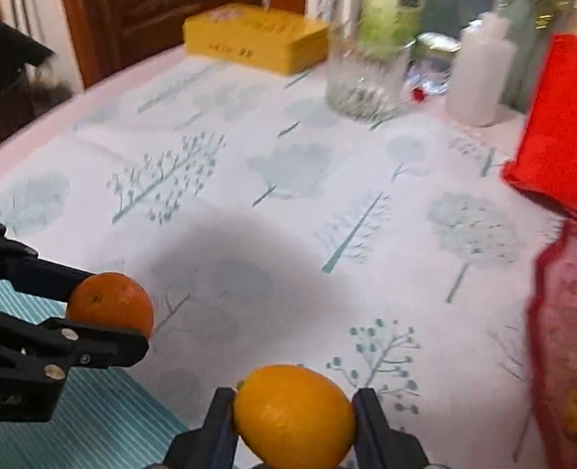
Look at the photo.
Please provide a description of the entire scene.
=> A pale surface decorated with blue-green plant motifs fills most of the view, with one orange fruit at the bottom and another at the left beside black mechanical parts. Toward the back are a yellow box, a clear glass container and a white bottle. Red objects are partly visible along the right edge.
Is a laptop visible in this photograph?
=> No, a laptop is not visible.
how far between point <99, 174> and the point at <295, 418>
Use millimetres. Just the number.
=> 312
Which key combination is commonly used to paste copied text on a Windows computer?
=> The combination commonly used is Ctrl+V.
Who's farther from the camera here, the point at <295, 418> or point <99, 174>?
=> point <99, 174>
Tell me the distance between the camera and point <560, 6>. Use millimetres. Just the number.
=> 346
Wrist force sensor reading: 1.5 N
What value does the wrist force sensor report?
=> The wrist force sensor reports 1.5 N.
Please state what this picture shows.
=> The picture shows two round orange fruits near black gripper parts, above a white surface printed with blue-green plant designs.
